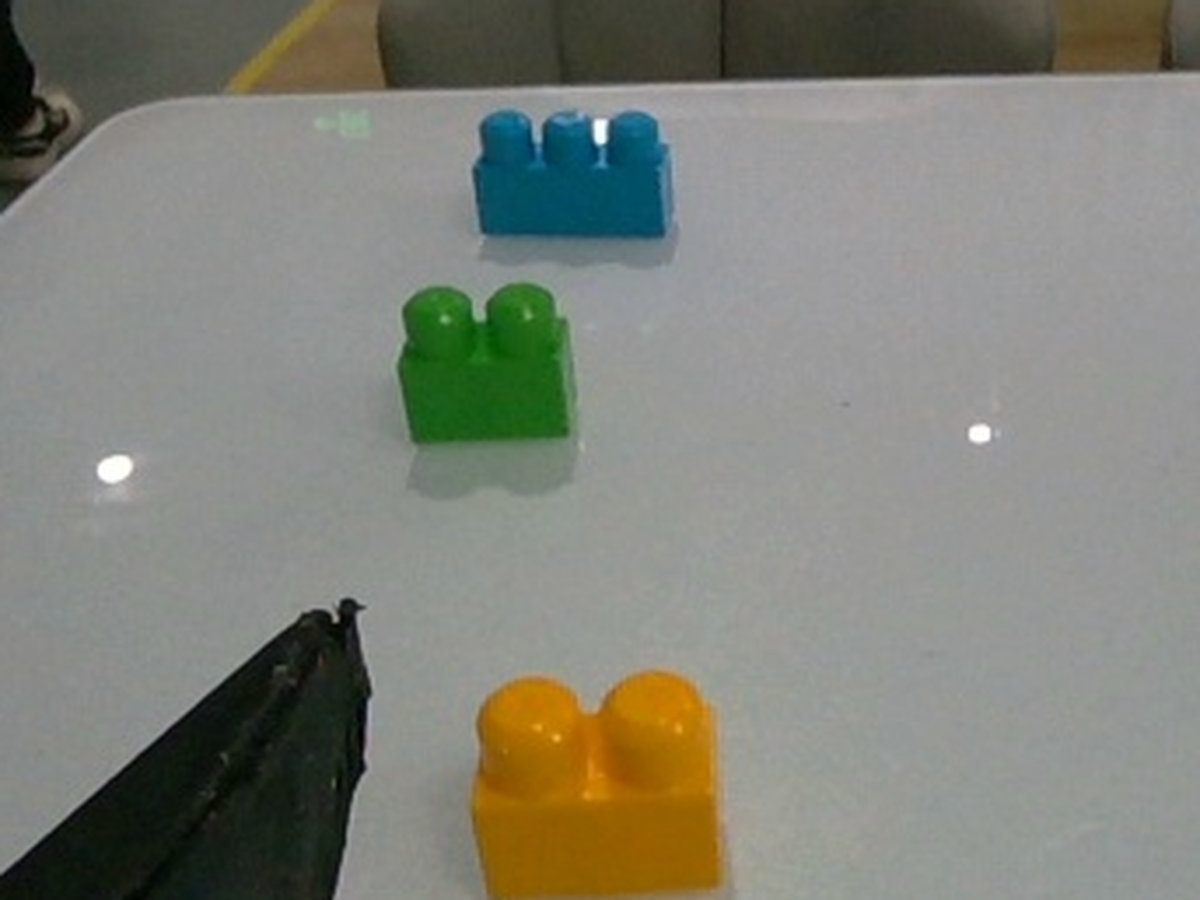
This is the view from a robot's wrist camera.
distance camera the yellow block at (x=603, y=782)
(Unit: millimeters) 357 mm
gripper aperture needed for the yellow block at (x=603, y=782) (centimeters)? 6.3 cm
